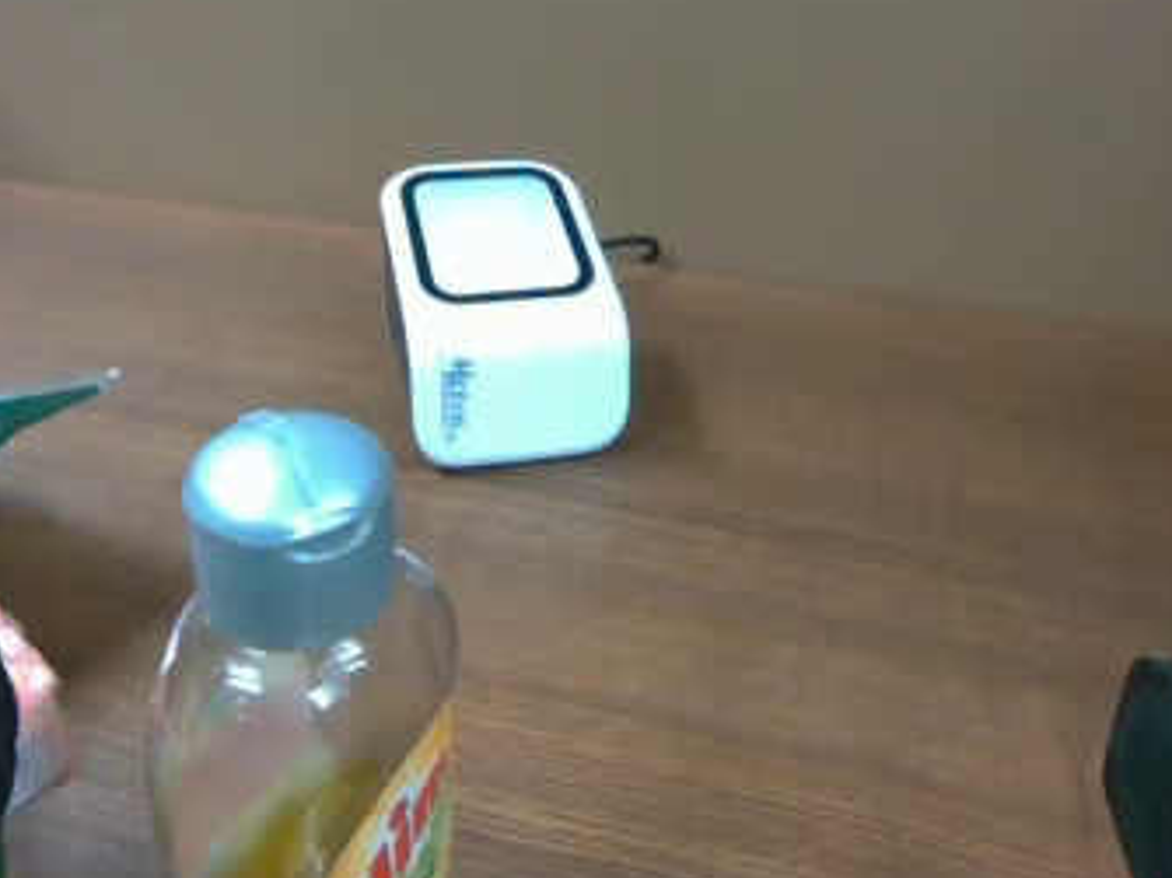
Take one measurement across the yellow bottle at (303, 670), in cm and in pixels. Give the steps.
Physical size: about 4.7 cm
Opposite edges: (161, 667), (451, 674)
Size in pixels = sqrt((451 - 161)^2 + (674 - 667)^2) = 290 px
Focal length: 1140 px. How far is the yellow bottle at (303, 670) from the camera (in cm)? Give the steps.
Depth = focal length * physical size / size in pixels = 1140 * 4.7 / 290 = 18.5 cm
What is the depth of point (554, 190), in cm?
50.7
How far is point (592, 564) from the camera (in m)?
0.407
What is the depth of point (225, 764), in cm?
17.6
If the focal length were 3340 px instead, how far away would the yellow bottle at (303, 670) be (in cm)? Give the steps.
Depth = focal length * physical size / size in pixels = 3340 * 4.7 / 290 = 54.1 cm
